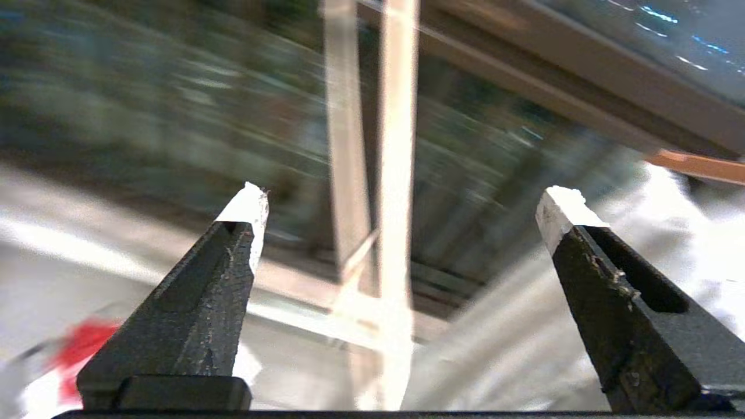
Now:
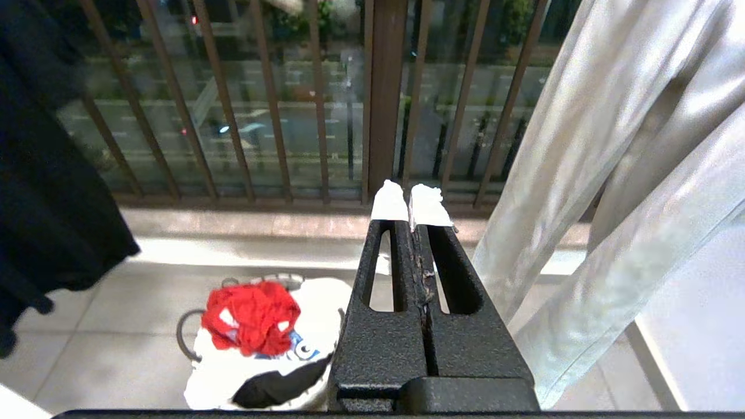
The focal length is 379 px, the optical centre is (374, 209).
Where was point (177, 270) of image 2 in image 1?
[56, 254]
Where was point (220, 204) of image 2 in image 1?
[135, 202]
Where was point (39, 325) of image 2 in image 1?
out of view
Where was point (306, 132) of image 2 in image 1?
[257, 167]
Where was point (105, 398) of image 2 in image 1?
out of view
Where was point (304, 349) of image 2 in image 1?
out of view
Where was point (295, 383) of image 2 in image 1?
out of view
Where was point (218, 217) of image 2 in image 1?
[127, 216]
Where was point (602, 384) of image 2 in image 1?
out of view
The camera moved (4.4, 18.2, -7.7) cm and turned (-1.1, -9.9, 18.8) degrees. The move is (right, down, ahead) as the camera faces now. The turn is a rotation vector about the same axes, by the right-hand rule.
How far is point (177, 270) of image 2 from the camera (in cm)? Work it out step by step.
Same point in image 1: (56, 254)
Lens distortion: small
Without the rotation = (56, 254) rotated by (1.1, 9.9, -18.8) degrees = (180, 321)
Parallax in y = 321 - 270 = 51 px
Pixels from centre = 321 - 209 = 112 px
Depth = (focal length × move down - pixels from centre × move ahead) / parallax = (379 × 18.2 - 112 × (-7.7)) / 51 = (6897.8 - (-862.4)) / 51 = 7760.2 / 51 = 152.2 cm
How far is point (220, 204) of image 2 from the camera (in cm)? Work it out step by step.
Same point in image 1: (135, 202)
Lens distortion: small
Without the rotation = (135, 202) rotated by (1.1, 9.9, -18.8) degrees = (226, 256)
Parallax in y = 256 - 204 = 52 px
Pixels from centre = 256 - 209 = 47 px
Depth = (focal length × move down - pixels from centre × move ahead) / parallax = (379 × 18.2 - 47 × (-7.7)) / 52 = (6897.8 - (-361.9)) / 52 = 7259.7 / 52 = 139.6 cm
